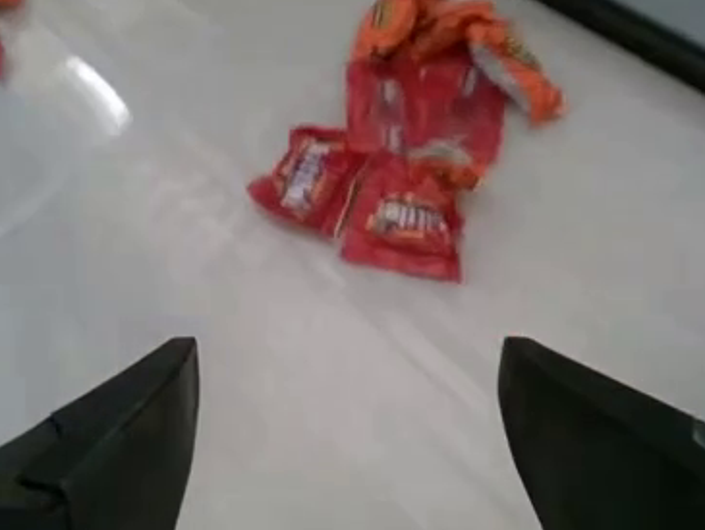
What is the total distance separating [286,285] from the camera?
15.64 inches

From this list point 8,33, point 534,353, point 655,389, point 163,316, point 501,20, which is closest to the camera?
point 534,353

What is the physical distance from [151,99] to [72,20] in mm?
138

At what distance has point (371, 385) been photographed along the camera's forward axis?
0.364 meters

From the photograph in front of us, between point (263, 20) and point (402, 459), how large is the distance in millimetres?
360

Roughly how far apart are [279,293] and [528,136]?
0.196 meters

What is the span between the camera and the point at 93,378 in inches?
15.09

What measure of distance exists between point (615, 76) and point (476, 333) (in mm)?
213

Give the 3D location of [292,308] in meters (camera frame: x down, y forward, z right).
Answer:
(0.027, 0.390, -0.038)

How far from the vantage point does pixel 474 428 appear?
1.142 ft

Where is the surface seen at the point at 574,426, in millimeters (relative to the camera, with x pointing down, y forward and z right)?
(22, 87, 30)

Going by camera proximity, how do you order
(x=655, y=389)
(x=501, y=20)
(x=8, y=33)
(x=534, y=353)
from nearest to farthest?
(x=534, y=353), (x=655, y=389), (x=501, y=20), (x=8, y=33)

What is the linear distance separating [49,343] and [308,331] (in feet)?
0.567

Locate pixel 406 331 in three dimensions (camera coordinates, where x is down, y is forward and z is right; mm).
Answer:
(40, 377, 31)

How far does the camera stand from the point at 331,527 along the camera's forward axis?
1.091 ft

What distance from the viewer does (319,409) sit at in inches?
14.21

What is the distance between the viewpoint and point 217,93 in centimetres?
47.7

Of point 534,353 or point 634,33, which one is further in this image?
point 634,33

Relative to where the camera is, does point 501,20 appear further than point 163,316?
Yes

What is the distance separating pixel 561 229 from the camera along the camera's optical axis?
1.299 ft

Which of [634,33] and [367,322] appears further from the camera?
[634,33]

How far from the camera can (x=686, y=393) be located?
346mm
